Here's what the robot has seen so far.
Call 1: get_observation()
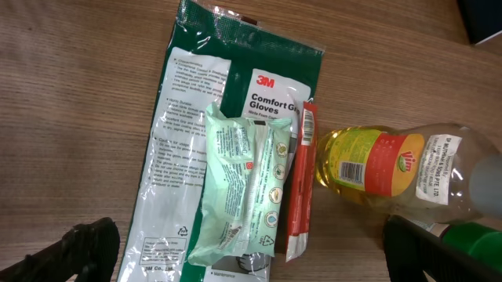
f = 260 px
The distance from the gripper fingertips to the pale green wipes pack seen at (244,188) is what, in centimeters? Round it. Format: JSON {"estimate_cm": 10}
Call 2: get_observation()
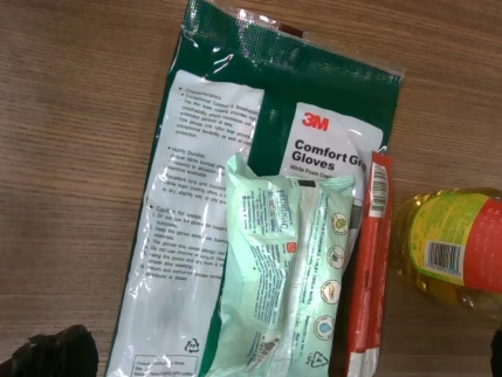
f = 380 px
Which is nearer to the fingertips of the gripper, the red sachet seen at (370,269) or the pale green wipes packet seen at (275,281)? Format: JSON {"estimate": "pale green wipes packet"}
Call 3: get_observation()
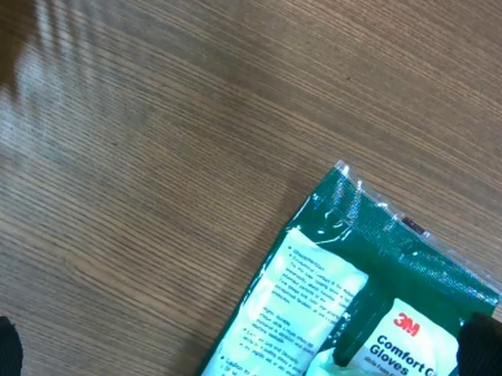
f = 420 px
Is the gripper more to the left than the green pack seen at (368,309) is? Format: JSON {"estimate": true}
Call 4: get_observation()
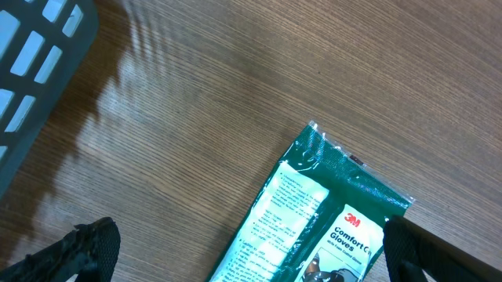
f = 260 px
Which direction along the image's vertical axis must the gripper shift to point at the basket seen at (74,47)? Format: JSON {"estimate": "up"}
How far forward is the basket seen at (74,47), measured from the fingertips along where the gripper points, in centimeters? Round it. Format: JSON {"estimate_cm": 13}
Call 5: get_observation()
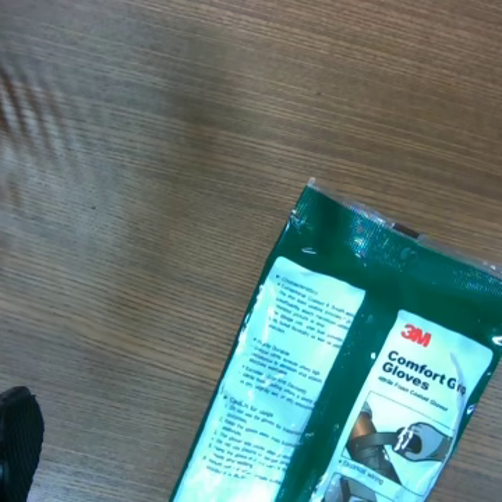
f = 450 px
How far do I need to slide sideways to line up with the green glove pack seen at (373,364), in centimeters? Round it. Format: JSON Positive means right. {"right_cm": 5}
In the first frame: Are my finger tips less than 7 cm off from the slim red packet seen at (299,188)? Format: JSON {"estimate": false}
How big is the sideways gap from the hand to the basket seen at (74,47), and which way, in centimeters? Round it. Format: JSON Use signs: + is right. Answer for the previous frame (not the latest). {"right_cm": -13}
